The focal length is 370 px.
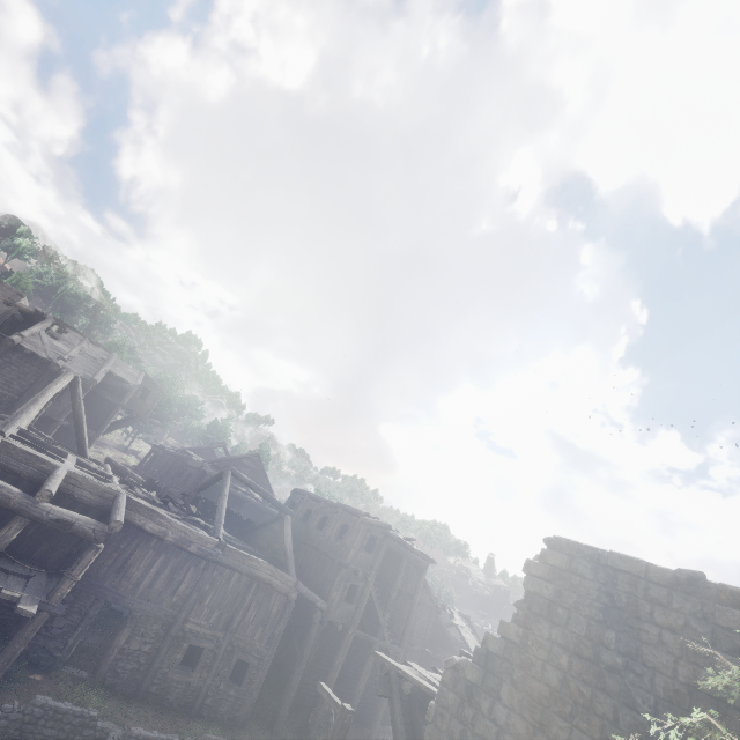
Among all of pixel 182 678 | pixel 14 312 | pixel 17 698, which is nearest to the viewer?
pixel 17 698

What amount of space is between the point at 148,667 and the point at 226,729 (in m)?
4.52

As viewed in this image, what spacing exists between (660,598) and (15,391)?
1256 inches

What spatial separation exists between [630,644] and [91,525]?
15425 millimetres

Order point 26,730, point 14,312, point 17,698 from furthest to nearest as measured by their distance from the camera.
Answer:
point 14,312 > point 17,698 > point 26,730

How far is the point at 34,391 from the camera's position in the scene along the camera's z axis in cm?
2316

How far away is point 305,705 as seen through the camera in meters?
20.9

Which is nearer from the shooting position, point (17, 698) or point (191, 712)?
point (17, 698)

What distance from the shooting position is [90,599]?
44.8ft

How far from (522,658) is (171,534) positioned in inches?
538

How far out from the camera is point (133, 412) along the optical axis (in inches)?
1208

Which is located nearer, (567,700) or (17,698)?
(567,700)

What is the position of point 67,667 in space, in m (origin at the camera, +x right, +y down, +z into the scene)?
(-10.81, 10.65, 13.23)

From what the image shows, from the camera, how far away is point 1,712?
376 inches

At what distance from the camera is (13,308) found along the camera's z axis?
2658 cm

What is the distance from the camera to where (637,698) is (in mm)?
7523

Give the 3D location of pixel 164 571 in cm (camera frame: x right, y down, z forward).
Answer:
(-846, 832, 1525)

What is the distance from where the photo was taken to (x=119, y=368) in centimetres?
2911

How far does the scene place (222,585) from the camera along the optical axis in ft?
54.3

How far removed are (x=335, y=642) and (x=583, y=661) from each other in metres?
18.8

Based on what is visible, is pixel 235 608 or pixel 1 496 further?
pixel 235 608

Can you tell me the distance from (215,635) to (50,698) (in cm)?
667

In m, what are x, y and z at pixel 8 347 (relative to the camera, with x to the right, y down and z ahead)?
(-22.06, -1.38, 22.59)
